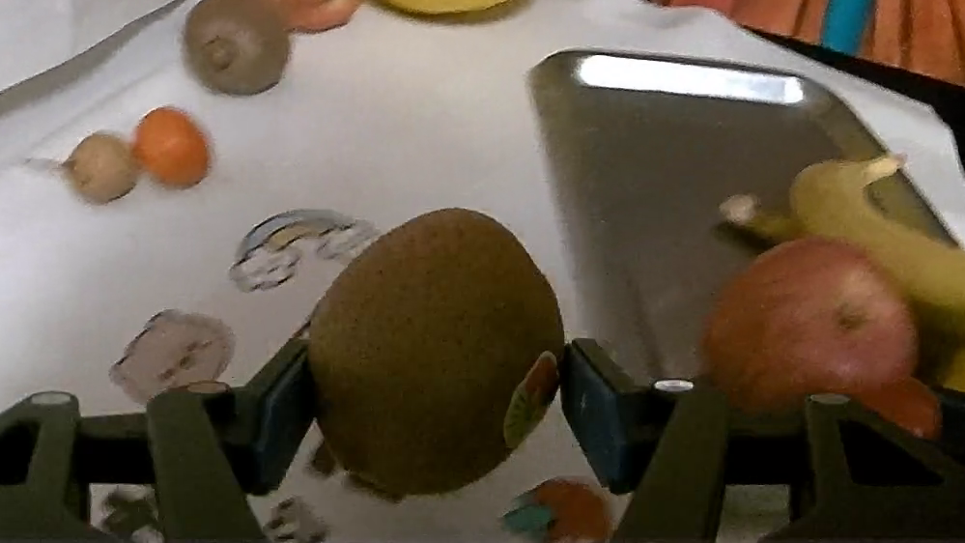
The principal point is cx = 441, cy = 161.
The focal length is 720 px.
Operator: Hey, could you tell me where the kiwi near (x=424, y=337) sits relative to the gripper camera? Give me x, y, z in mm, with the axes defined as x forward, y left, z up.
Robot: (131, 2, -29)
